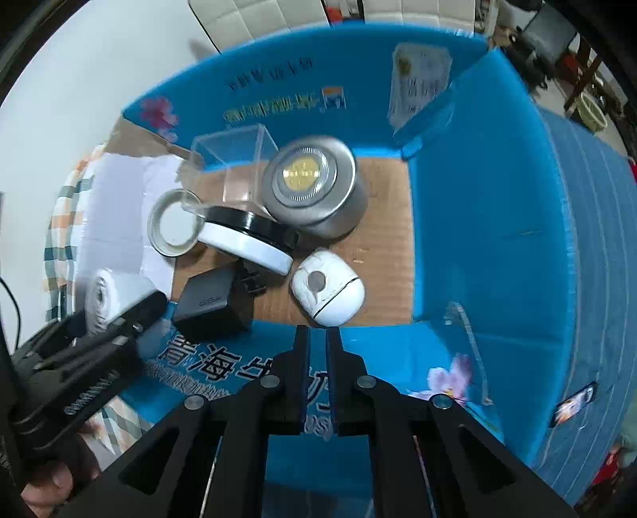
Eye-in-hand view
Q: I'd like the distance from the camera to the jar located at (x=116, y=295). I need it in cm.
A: Approx. 10.8 cm.
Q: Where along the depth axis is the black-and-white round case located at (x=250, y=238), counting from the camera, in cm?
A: Approx. 13.9 cm.
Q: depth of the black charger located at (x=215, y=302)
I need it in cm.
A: Approx. 15.2 cm.
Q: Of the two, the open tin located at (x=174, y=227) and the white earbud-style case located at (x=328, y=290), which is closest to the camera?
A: The white earbud-style case.
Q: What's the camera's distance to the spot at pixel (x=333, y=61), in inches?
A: Approx. 4.5 in.
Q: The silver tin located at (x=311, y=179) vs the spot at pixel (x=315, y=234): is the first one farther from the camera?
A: No.
